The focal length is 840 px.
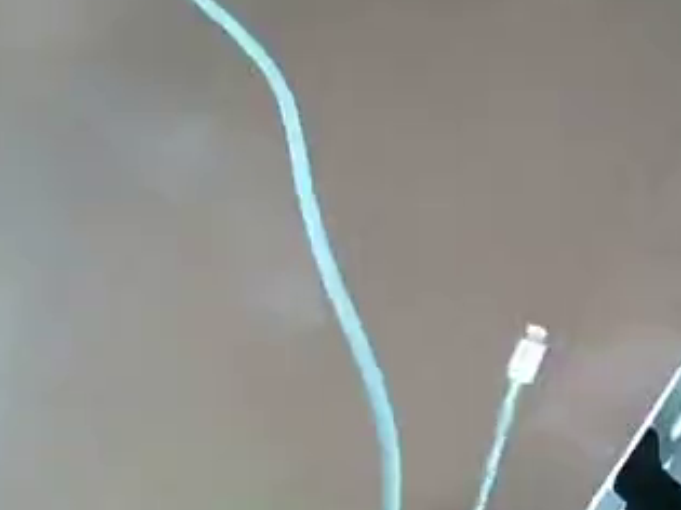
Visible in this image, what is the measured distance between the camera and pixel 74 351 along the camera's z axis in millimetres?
551

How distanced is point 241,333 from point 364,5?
213mm

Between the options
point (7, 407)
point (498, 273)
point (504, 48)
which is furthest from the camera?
point (7, 407)

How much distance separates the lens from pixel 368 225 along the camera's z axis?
1.711 ft

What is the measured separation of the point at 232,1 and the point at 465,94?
13.9 centimetres

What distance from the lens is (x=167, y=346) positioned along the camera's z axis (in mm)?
548

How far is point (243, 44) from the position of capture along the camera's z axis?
1.615ft

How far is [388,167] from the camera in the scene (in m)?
0.511

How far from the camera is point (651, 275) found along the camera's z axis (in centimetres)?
52.5

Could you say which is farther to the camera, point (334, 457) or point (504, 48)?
point (334, 457)

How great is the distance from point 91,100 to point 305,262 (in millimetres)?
152

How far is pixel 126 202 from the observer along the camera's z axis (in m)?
0.521

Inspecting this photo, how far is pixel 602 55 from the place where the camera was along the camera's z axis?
48.7cm

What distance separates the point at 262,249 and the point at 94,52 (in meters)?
0.144

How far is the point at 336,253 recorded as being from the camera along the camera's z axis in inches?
20.77

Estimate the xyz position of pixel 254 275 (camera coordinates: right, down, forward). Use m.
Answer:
(-0.053, 0.014, 0.533)

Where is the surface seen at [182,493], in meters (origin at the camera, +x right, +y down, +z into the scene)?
(-0.109, 0.166, 0.580)

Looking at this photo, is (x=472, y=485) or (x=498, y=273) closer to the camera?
(x=498, y=273)

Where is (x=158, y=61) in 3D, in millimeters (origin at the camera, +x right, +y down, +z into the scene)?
(-100, -107, 498)

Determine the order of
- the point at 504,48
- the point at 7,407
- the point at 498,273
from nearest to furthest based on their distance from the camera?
the point at 504,48 < the point at 498,273 < the point at 7,407

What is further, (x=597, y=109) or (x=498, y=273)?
(x=498, y=273)

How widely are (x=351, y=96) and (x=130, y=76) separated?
0.408 ft

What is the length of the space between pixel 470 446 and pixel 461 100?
0.233 metres
